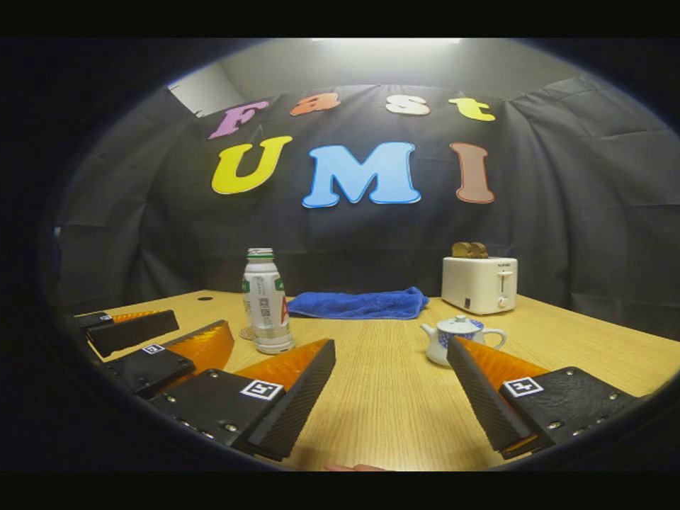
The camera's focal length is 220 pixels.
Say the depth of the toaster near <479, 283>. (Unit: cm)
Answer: 40.7
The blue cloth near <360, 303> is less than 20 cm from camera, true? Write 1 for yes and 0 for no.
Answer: 0
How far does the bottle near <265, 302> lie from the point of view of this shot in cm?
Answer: 27.6
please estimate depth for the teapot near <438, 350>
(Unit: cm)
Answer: 22.6
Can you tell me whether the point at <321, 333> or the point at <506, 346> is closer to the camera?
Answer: point at <506, 346>
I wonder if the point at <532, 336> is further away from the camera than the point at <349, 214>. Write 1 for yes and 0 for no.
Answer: 0
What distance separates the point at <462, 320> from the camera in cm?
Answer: 23.8
